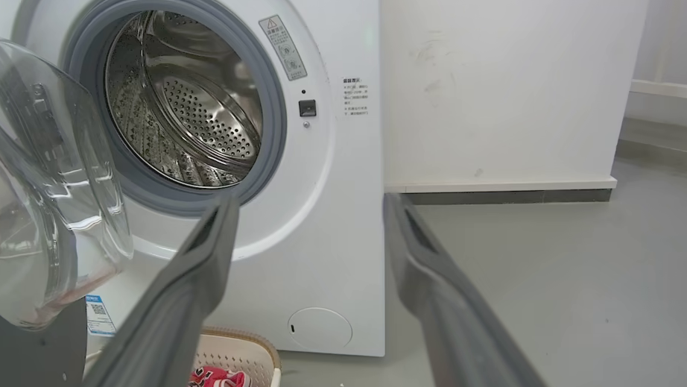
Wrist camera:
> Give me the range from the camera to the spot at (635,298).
approx. 82.4 cm
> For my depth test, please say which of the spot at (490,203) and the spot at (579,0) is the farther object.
the spot at (490,203)
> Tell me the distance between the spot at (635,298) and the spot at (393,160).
approx. 64.9 cm
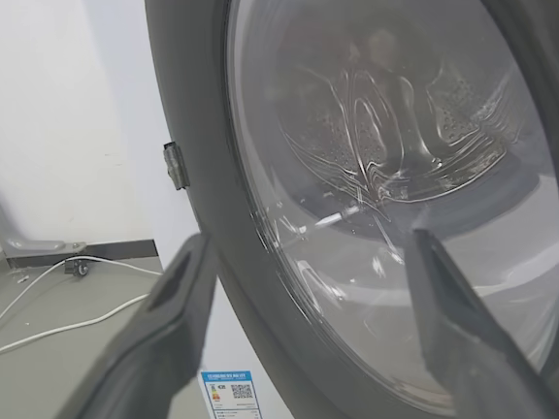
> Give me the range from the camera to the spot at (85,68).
approx. 109.6 cm
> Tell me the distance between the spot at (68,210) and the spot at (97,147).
approx. 21.1 cm
